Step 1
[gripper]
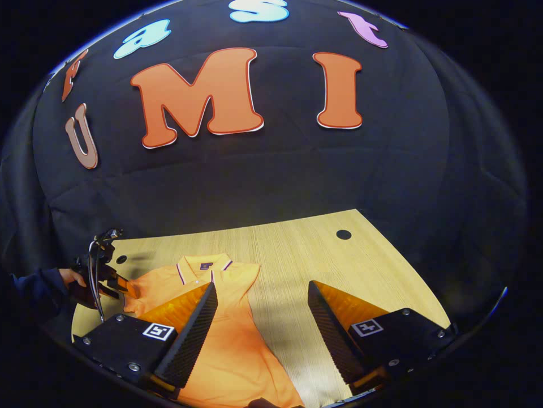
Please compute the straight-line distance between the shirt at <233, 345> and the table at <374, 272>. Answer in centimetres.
41.9 centimeters
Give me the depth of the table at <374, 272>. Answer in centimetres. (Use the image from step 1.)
42.0 centimeters
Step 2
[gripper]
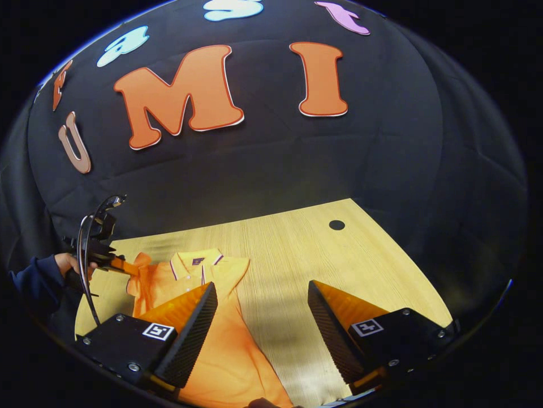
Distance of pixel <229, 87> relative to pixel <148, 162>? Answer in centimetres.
36.3 centimeters
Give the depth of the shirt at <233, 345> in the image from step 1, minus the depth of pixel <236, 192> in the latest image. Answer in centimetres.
-34.9 centimeters
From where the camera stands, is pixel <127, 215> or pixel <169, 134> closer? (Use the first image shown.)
pixel <169, 134>
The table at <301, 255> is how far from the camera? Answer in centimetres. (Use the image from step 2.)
49.8 centimeters
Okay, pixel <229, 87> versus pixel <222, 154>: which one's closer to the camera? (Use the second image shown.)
pixel <229, 87>
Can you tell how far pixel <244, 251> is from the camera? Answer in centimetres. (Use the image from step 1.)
56.6 centimeters
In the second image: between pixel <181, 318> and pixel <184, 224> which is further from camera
pixel <184, 224>
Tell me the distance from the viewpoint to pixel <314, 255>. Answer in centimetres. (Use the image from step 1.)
52.5 centimeters
